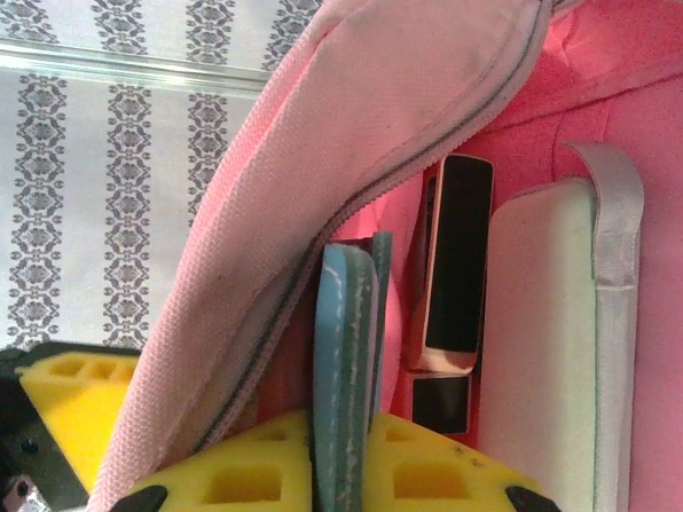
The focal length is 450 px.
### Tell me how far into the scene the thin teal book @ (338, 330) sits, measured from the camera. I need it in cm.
6.5 cm

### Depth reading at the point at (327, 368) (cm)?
6.8 cm

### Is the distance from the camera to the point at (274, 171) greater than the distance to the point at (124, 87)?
no

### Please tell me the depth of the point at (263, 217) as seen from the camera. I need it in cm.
8.0 cm

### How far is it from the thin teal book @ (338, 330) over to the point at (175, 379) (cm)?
3.1 cm

